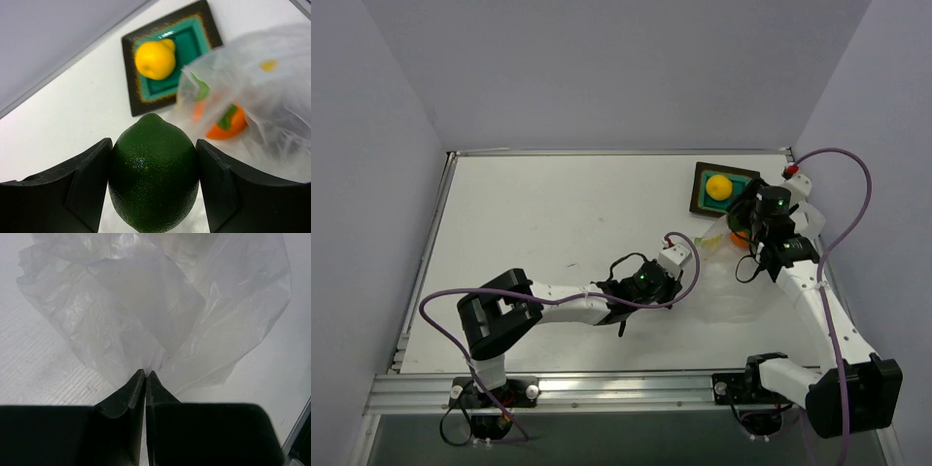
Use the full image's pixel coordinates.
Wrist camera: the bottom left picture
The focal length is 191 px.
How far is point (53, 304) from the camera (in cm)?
21.1
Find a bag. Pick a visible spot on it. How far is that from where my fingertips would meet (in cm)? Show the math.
Where the fingertips would meet: at (146, 374), depth ≈ 14.9 cm
Bag: at (160, 306), depth ≈ 24.0 cm
Ahead = object depth - fingertip depth = 24.0 - 14.9 = 9.1 cm
Right of the fingertips ≈ 1.4 cm
Down from the fingertips ≈ -7.5 cm
Straight-line distance = √(ahead² + right² + down²) = √(9.1² + 1.4² + (-7.5)²) = 11.9 cm
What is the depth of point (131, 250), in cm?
24.6
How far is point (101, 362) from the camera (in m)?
0.209
